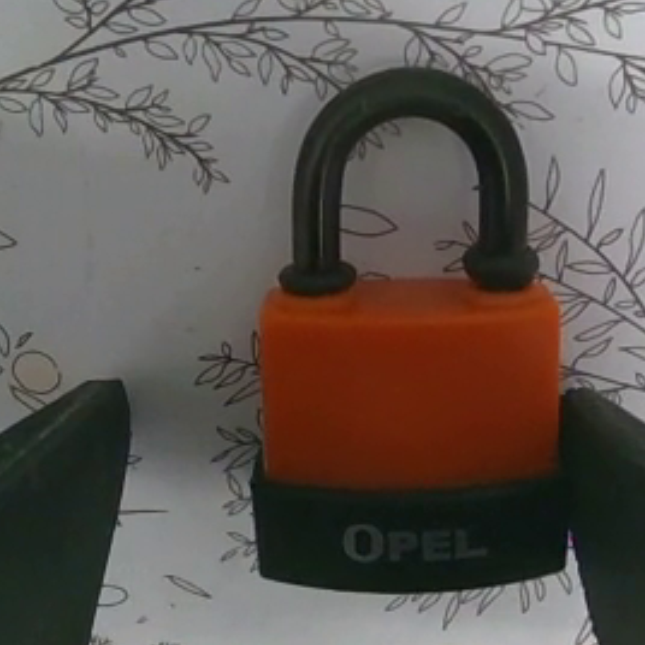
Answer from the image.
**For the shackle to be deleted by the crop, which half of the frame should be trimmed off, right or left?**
Right.

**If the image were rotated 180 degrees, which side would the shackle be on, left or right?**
Left.

